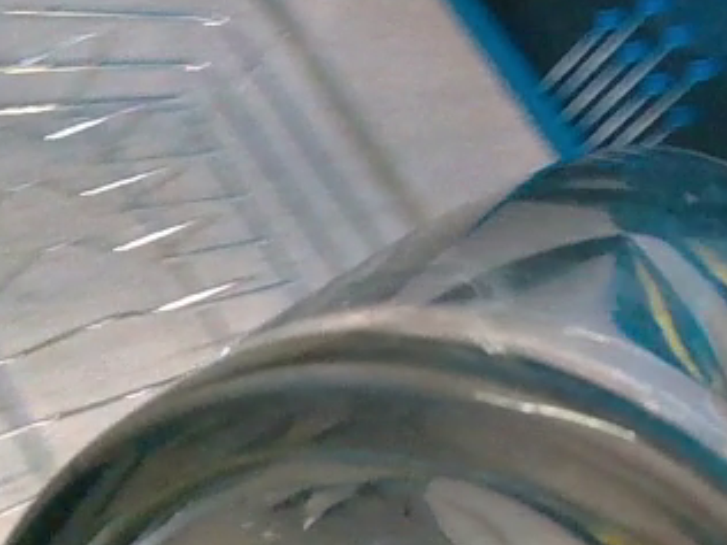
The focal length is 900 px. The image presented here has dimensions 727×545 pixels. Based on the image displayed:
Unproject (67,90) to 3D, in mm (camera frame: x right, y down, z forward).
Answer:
(-162, -100, 533)

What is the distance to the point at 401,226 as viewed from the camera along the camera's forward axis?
0.622 meters

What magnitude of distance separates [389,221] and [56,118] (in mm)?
214

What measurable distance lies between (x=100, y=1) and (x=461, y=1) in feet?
1.356

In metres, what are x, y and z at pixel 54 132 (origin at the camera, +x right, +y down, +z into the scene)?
(-0.163, -0.074, 0.512)

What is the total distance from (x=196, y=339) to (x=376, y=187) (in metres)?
0.203

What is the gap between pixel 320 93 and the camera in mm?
661

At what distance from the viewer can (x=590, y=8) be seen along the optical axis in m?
0.811

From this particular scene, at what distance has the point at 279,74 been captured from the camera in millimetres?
646

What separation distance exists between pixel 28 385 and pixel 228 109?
24.4cm

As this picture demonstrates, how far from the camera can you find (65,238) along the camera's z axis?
475mm

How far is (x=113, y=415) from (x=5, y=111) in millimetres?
180

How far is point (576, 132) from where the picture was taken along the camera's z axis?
0.843 meters

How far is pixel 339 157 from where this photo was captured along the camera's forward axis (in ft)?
2.064

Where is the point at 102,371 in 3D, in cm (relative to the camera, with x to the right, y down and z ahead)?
(-12.2, 4.8, 44.2)

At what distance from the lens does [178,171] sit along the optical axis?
543 millimetres

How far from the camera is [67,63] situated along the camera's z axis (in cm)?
54.6

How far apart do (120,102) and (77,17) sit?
0.064m
